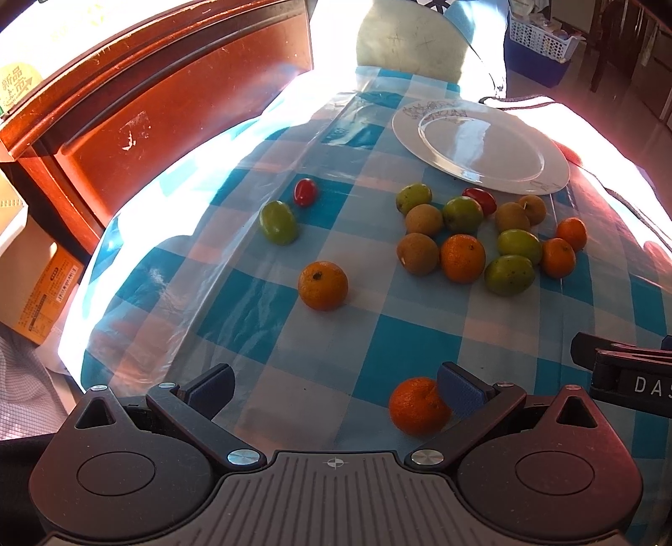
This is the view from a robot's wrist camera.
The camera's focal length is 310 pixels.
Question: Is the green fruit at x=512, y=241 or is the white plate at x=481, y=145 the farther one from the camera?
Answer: the white plate

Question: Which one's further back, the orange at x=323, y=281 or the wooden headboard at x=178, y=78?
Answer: the wooden headboard

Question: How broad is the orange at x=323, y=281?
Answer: 3.1 centimeters

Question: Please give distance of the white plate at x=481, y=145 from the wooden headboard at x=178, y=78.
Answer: 32.7 centimeters

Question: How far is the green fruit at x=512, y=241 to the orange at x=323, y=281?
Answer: 13.7 centimeters

